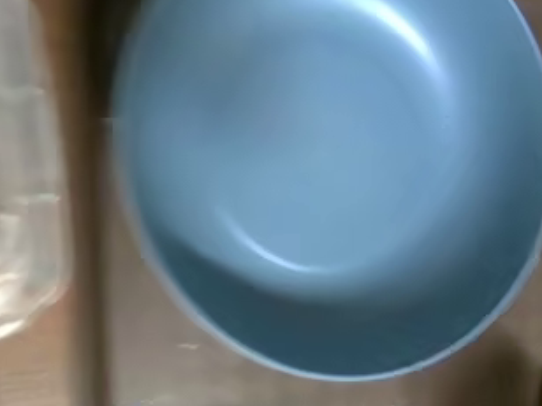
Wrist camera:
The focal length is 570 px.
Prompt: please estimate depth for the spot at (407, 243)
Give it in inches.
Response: The depth is 12 inches.

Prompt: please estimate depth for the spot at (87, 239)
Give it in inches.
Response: The depth is 10 inches.

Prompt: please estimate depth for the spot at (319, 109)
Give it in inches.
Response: The depth is 11 inches.

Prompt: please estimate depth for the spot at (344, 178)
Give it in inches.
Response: The depth is 11 inches.

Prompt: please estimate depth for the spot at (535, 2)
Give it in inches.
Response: The depth is 13 inches.

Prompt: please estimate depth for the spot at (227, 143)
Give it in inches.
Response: The depth is 11 inches.

